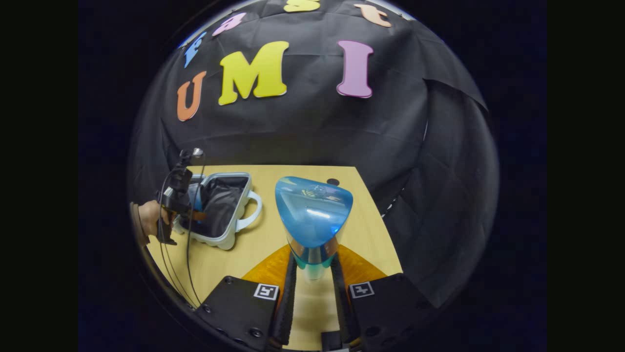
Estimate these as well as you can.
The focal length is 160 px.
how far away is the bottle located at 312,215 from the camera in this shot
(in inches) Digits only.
2.8
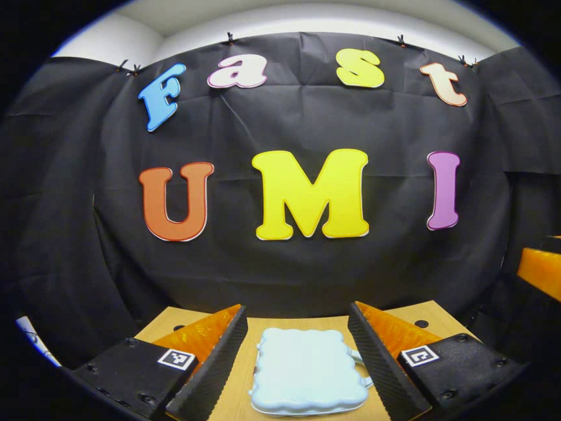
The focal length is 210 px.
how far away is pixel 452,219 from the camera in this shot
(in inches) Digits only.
20.5
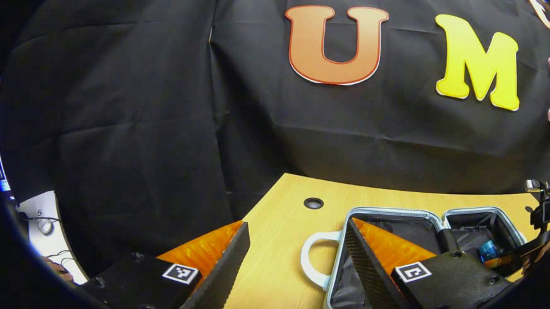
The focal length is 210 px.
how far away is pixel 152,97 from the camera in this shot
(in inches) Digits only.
17.1
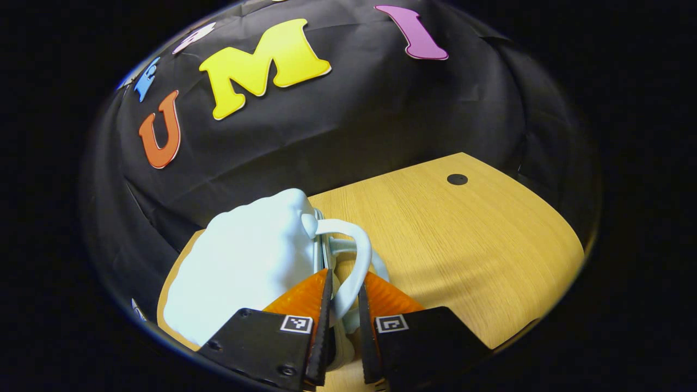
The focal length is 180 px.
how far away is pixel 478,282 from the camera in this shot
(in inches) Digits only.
6.5
